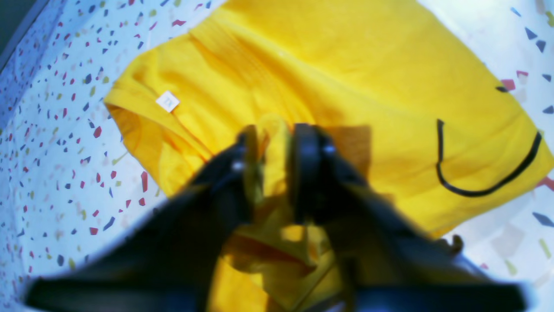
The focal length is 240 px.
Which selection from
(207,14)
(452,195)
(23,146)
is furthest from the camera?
(23,146)

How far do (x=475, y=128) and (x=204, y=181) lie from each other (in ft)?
0.41

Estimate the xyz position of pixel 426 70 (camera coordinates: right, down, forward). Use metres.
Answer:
(0.073, -0.044, 0.118)

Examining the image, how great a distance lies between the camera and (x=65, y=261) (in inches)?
10.40

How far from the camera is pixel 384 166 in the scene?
4.45 inches

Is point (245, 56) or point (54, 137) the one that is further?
point (54, 137)

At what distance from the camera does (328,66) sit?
0.13 m

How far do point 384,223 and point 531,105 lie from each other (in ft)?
0.46

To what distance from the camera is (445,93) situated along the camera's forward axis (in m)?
0.12

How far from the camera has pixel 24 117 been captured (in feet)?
1.13

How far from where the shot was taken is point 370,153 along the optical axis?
0.11m

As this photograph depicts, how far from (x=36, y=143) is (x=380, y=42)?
17.42 inches

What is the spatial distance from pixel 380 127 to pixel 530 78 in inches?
3.96

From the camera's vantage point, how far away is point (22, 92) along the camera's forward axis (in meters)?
0.36

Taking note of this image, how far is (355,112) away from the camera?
0.12m

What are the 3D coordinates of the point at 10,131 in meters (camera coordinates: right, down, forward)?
(-0.417, -0.042, 0.353)
